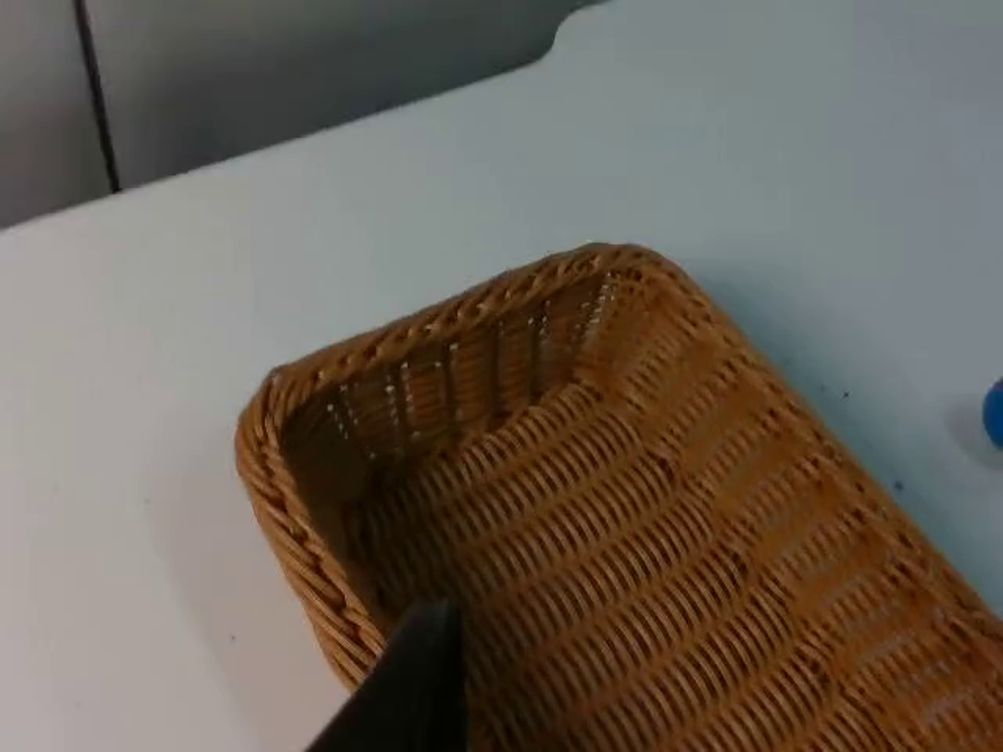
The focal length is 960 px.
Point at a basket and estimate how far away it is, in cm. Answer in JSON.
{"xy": [561, 453], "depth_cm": 40.1}
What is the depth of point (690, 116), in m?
0.573
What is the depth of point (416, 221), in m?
0.487
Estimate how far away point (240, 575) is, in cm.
35.9
